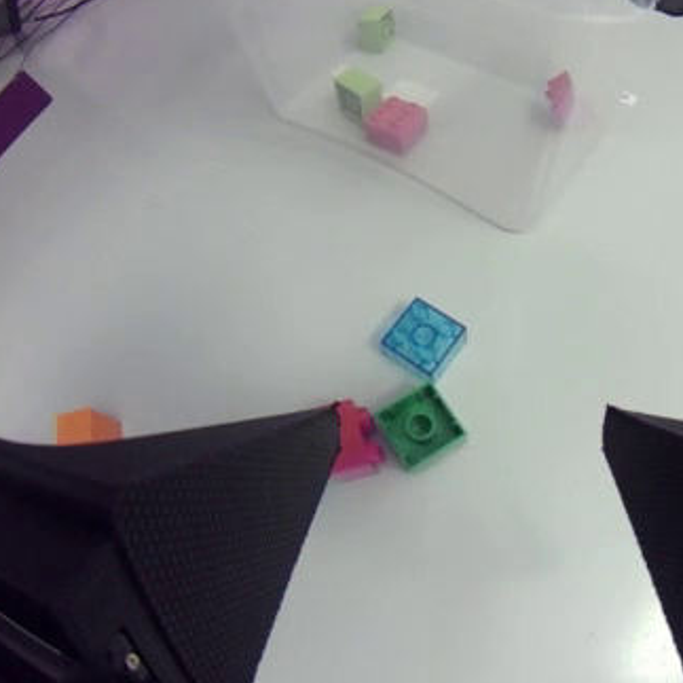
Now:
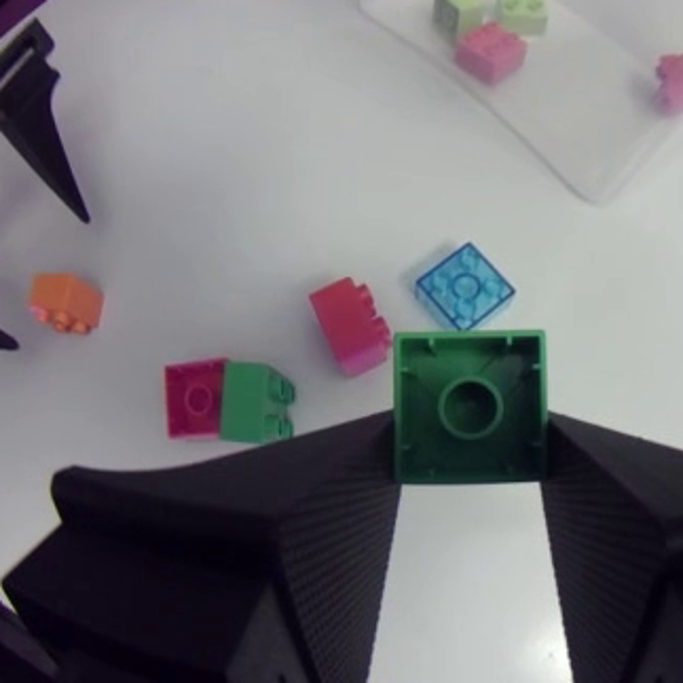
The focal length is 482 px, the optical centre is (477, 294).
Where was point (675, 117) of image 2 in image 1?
[564, 132]
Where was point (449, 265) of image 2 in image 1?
[404, 321]
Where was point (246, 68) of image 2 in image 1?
[188, 193]
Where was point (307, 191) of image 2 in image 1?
[269, 290]
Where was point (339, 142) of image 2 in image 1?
[285, 240]
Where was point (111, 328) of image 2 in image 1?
hidden
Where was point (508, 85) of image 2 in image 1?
[418, 149]
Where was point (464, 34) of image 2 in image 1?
[369, 115]
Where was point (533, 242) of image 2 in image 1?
[475, 280]
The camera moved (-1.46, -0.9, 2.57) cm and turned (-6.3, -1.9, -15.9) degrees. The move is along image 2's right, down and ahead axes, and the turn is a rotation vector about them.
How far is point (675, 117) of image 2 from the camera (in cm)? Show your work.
Same point in image 1: (564, 132)
Lens distortion: too large to triangulate
Depth by eye ~ 16.4 cm
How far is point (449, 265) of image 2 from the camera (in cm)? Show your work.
Same point in image 1: (404, 321)
Lens distortion: small
Corrected for the turn = (404, 321) rotated by (6.3, 1.9, 15.9) degrees = (423, 250)
Parallax in x = 423 - 449 = -26 px
Pixels from centre = 423 - 477 = -54 px
Depth = (focal length * move right - pixels from centre * move ahead) / parallax = (482 * (-1.46) - (-54) * 2.57) / (-26) = (-703.72 - (-138.78)) / (-26) = -564.94 / (-26) = 21.7 cm
